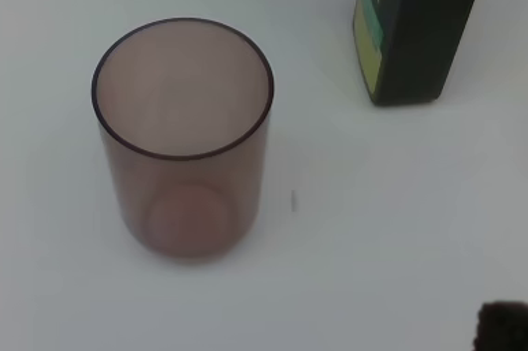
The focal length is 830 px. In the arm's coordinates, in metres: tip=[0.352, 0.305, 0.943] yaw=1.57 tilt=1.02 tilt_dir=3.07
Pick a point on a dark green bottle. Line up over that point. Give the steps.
Dark green bottle: pixel (421, 2)
Spot straight below the gripper: below the image
Gap right in the image ≈ 0.121 m
Gap up in the image ≈ 0.214 m
Image right, in the arm's axes = (cos(yaw), sin(yaw)) = (cos(1.57), sin(1.57)) = (0.001, 1.000)
Image up, in the arm's axes = (-sin(yaw), cos(yaw)) = (-1.000, 0.001)
Move = gap right × image right + gap up × image up = 0.121 × (0.001, 1.000) + 0.214 × (-1.000, 0.001) = (-0.214, 0.121) m
Goal = tip + move = (0.352, 0.305) + (-0.214, 0.121) = (0.138, 0.426) m
Distance to move = √((-0.214)² + 0.121²) = 0.246 m
Lined up already (within 0.02 m)? 0.246 ≥ 0.02, so no
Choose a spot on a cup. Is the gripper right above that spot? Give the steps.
Cup: pixel (183, 139)
Spot straight below the gripper: below the image
Gap right in the image ≈ 0.018 m
Gap up in the image ≈ 0.164 m
Image right, in the arm's axes = (cos(yaw), sin(yaw)) = (cos(1.57), sin(1.57)) = (0.001, 1.000)
Image up, in the arm's axes = (-sin(yaw), cos(yaw)) = (-1.000, 0.001)
Move = gap right × image right + gap up × image up = 0.018 × (0.001, 1.000) + 0.164 × (-1.000, 0.001) = (-0.164, 0.018) m
Goal = tip + move = (0.352, 0.305) + (-0.164, 0.018) = (0.188, 0.323) m
Distance to move = √((-0.164)² + 0.018²) = 0.165 m
Lined up (within 0.02 m)? 0.165 ≥ 0.02, so no
